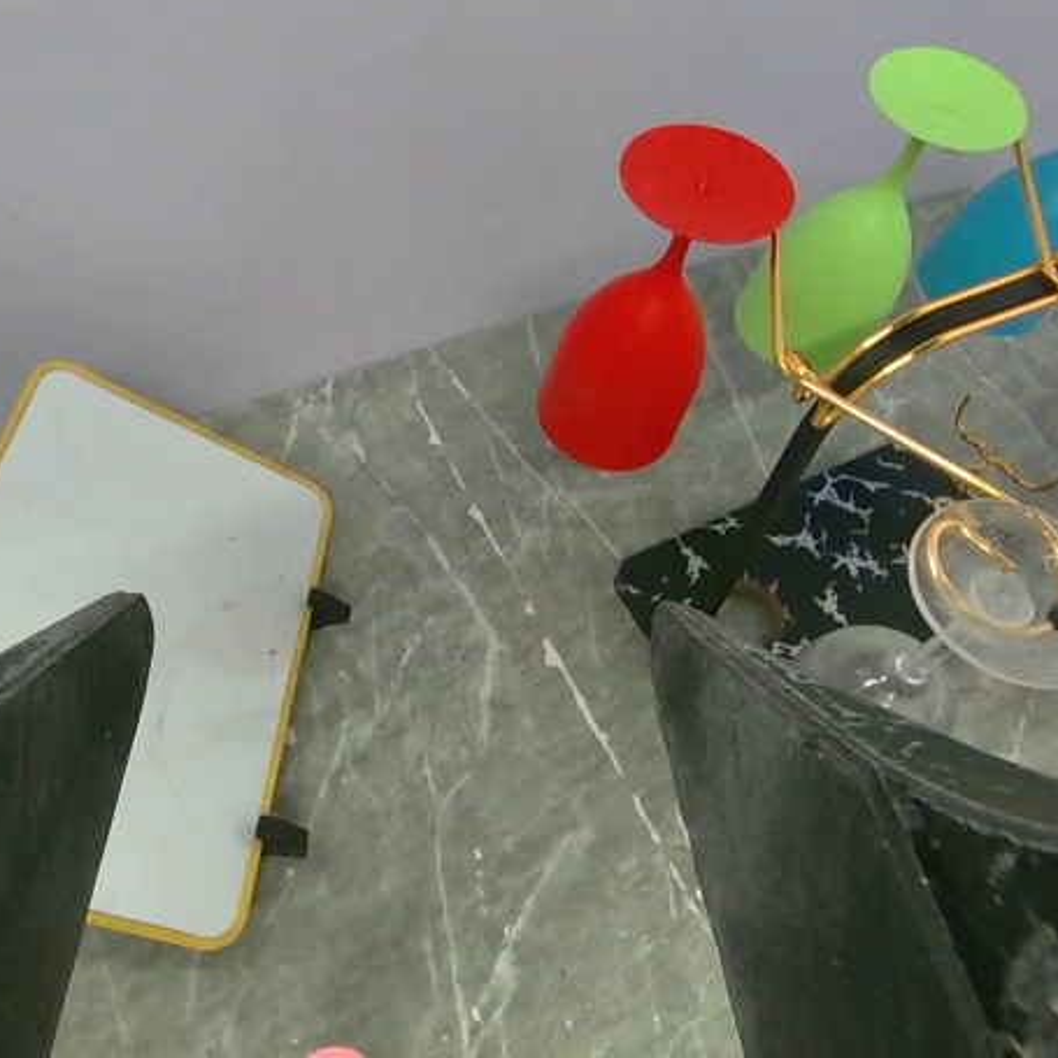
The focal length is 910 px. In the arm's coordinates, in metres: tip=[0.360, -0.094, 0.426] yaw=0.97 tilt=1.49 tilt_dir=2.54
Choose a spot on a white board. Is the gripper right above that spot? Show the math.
White board: at (108, 494)
Going straight down, the gripper lands at: (420, 987)
Error right in the image ≈ -0.186 m
Error up in the image ≈ 0.245 m
Image right, in the arm's axes = (cos(yaw), sin(yaw)) = (cos(0.97), sin(0.97)) = (0.565, 0.825)
Image up, in the arm's axes = (-sin(yaw), cos(yaw)) = (-0.825, 0.565)
Move = error right × image right + error up × image up = -0.186 × (0.565, 0.825) + 0.245 × (-0.825, 0.565) = (-0.307, -0.015) m
New position = tip + move = (0.360, -0.094) + (-0.307, -0.015) = (0.053, -0.109) m
Distance to move = √((-0.307)² + (-0.015)²) = 0.307 m
Lined up (within 0.02 m)? 0.307 ≥ 0.02, so no
